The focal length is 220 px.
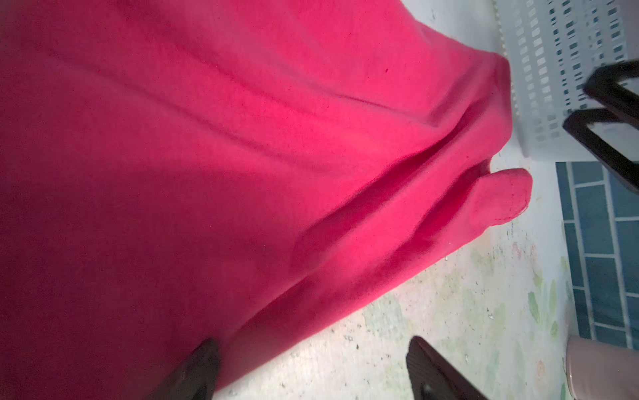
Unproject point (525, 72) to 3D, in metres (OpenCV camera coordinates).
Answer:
(0.291, -0.183, 0.305)

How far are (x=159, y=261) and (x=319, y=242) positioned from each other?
73mm

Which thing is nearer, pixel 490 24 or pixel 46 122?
pixel 46 122

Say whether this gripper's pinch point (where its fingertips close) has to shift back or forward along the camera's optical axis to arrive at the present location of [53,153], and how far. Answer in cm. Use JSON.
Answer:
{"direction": "back", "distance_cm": 1.8}

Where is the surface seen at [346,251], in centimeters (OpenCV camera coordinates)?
(2.1, 2.0, 13.4)

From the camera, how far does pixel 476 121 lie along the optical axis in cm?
20.0

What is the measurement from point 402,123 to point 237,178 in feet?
0.371

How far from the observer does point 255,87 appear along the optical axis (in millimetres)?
107

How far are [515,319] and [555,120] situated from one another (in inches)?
9.81

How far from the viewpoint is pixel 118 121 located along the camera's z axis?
0.280 ft

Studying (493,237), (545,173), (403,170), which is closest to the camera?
(403,170)

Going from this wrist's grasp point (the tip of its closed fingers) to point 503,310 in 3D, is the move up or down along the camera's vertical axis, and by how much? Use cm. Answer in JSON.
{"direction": "down", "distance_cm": 5.3}

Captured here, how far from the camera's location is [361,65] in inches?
5.61

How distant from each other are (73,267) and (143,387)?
46 millimetres

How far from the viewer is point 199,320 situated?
9.2 centimetres

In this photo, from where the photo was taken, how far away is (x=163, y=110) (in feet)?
0.301

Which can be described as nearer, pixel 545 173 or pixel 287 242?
pixel 287 242

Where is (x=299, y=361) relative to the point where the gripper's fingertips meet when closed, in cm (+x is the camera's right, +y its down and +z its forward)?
(-0.6, 2.3, 2.8)

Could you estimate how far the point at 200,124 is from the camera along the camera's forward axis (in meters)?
0.098

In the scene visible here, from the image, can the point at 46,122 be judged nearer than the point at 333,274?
Yes

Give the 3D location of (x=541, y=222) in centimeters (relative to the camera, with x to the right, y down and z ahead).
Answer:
(38.3, 0.9, 37.2)

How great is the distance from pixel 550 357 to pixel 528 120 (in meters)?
0.336

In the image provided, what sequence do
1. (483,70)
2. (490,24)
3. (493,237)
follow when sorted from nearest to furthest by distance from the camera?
(483,70) < (493,237) < (490,24)

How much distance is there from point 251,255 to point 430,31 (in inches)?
8.63

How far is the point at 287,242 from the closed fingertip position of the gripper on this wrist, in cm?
4.5

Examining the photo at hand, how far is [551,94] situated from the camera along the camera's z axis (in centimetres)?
29.1

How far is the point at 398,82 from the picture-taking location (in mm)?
160
